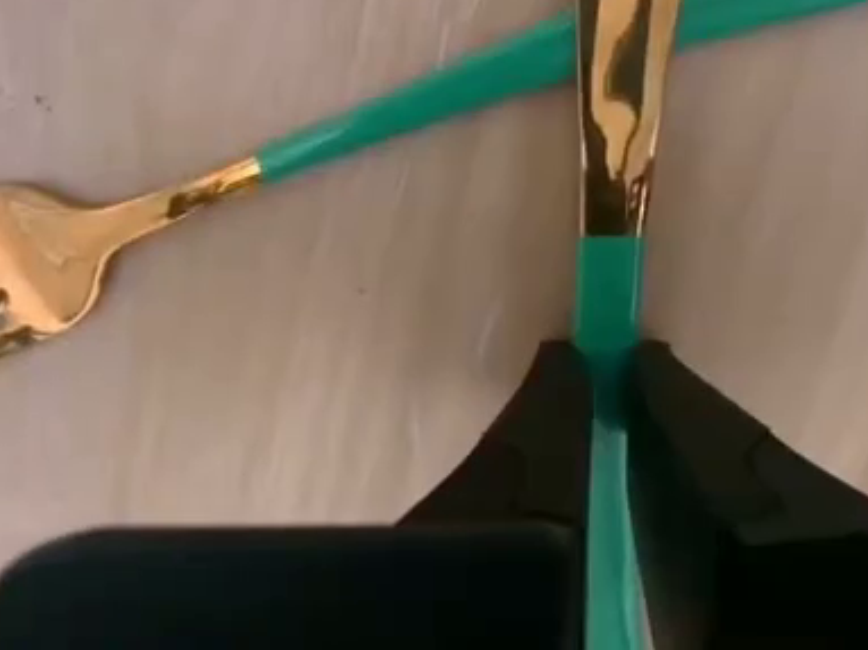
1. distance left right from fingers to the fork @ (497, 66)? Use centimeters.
1.6 centimeters to the left
